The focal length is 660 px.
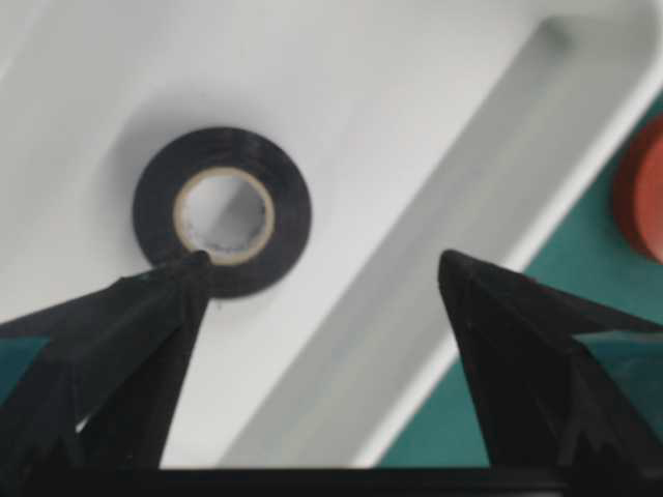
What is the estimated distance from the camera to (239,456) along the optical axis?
0.292 m

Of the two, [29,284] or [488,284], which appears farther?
[29,284]

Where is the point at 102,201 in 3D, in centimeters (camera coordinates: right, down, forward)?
(-8.6, -1.6, 25.8)

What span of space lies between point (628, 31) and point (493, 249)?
3.78 inches

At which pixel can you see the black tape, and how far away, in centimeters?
[222, 209], 26.4 centimeters

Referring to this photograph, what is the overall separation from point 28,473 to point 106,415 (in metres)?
0.045

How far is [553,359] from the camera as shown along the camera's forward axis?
0.099 m

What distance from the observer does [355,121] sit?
0.874ft

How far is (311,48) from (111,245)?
11.1 centimetres

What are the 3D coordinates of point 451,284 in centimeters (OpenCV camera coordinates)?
(3.0, 1.0, 15.4)

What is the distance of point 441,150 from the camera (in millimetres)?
275

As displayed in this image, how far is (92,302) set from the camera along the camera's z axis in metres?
0.121

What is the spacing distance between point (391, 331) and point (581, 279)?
0.096 metres

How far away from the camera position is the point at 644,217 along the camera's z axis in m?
0.278

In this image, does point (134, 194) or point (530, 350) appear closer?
point (530, 350)

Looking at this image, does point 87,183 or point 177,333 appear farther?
point 87,183

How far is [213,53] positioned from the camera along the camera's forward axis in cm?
25.2

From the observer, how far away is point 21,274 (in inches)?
10.21
